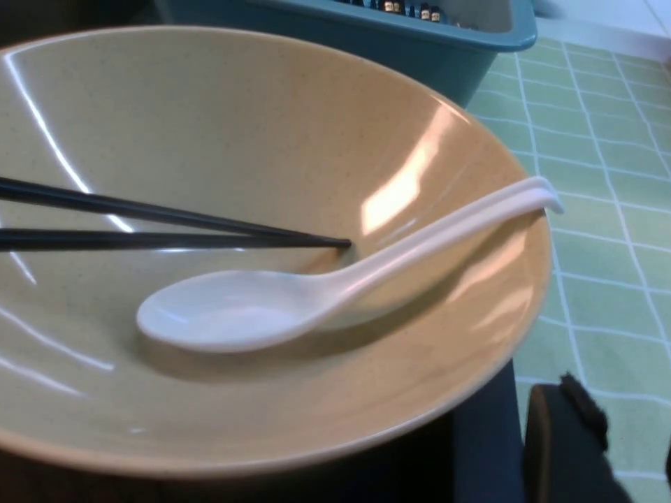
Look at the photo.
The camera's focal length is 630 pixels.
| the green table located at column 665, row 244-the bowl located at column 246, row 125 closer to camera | The bowl. |
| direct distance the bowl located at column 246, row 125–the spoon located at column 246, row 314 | 3 in. |
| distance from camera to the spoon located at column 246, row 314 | 10 in. |
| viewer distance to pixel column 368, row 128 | 11 in. |
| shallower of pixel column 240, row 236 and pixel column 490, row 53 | Pixel column 240, row 236. |
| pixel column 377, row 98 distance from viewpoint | 10 in. |
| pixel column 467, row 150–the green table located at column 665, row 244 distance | 7 in. |
